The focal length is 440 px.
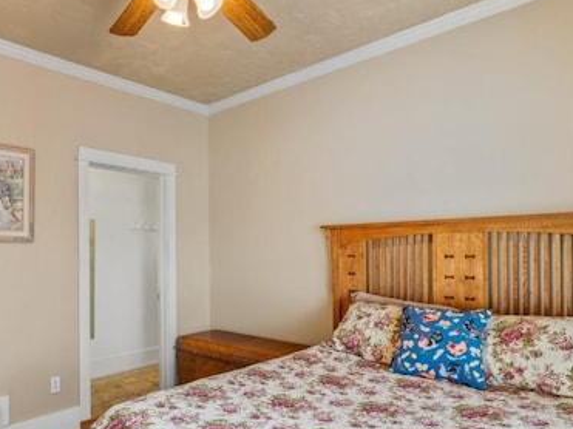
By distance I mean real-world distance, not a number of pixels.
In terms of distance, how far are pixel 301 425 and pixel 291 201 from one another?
2.20 m

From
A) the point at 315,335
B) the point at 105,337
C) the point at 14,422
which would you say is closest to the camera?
the point at 14,422

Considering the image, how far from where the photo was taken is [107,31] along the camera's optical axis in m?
2.68

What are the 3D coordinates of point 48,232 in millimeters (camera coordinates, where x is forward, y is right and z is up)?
(2846, -1673, -119)

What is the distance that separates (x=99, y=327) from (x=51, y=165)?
6.77 ft

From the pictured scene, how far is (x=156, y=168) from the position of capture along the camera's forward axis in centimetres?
365

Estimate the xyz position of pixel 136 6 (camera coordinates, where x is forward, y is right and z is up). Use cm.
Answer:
(196, -68, 92)

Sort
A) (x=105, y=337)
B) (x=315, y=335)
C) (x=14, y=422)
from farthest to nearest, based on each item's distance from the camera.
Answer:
(x=105, y=337)
(x=315, y=335)
(x=14, y=422)

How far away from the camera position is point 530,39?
2.70 meters

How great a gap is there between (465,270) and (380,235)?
0.55m

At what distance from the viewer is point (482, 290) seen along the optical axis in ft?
8.67

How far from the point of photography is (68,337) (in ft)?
9.48

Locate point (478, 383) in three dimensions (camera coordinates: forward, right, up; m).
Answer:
(2.12, 0.85, -0.78)

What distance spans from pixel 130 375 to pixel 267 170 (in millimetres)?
2610

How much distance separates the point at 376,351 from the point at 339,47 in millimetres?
2000

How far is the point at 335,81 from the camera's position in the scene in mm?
3391

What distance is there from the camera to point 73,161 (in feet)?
9.99

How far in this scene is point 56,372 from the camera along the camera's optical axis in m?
2.79

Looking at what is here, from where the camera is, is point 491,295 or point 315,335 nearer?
point 491,295

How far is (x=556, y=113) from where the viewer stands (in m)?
2.60

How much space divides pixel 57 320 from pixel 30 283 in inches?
13.3

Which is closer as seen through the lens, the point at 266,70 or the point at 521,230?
the point at 521,230

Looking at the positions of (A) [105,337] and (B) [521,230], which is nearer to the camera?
(B) [521,230]
